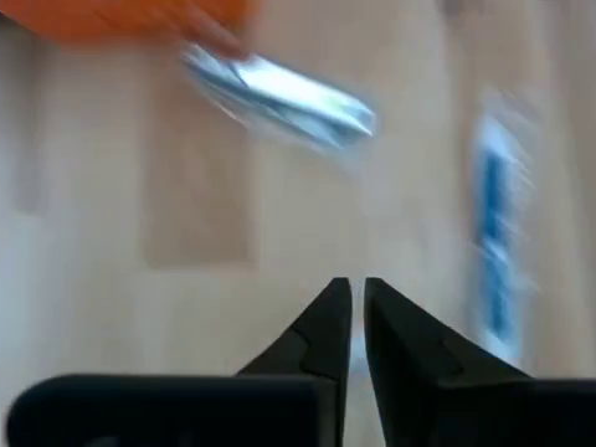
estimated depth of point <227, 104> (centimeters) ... 17
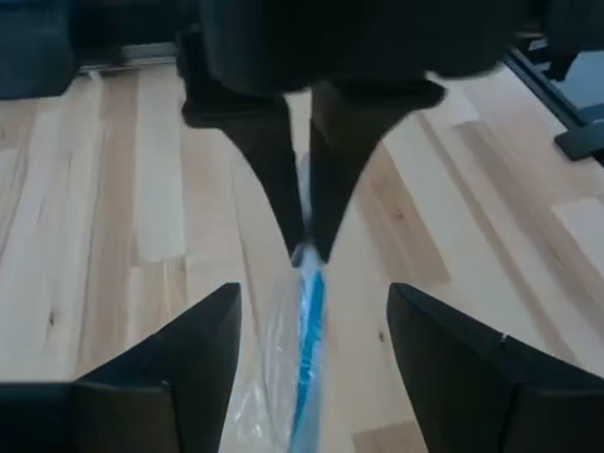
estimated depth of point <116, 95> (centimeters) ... 46
